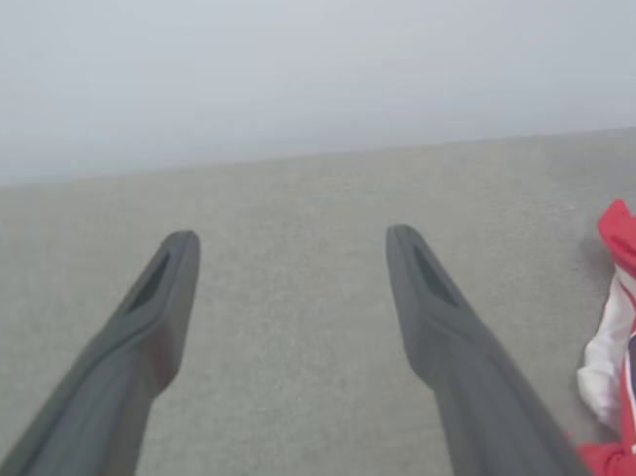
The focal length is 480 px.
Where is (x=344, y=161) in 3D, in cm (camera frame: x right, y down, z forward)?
(2.4, -7.4, 45.7)

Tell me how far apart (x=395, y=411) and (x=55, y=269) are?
252 mm

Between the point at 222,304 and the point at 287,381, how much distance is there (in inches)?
2.80

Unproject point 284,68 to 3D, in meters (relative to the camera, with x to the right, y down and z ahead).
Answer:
(-0.041, -0.204, 0.563)

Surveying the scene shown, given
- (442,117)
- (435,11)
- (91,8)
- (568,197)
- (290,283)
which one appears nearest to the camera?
(290,283)

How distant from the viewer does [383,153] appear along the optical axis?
47.0cm

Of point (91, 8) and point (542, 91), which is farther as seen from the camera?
point (542, 91)

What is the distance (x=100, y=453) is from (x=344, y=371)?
22.1 centimetres

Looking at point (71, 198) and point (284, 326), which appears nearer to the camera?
point (284, 326)

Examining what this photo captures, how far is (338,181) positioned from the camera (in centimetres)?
42.7

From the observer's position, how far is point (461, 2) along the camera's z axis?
1.828 ft

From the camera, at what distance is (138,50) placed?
51.7 centimetres

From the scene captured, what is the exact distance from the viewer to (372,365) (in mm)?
281

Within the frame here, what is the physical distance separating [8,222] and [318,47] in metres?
0.373

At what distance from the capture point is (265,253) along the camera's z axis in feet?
1.148

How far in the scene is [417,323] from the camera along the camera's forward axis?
0.087 m

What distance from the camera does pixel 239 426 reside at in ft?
0.832

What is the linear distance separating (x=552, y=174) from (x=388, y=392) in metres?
0.284

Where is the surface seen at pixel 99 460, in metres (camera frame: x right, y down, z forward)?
(-0.029, 0.030, 0.065)

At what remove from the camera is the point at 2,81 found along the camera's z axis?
51.0cm

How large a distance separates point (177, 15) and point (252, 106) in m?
0.133

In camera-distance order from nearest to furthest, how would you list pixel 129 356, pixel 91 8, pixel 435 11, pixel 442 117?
pixel 129 356 < pixel 91 8 < pixel 435 11 < pixel 442 117
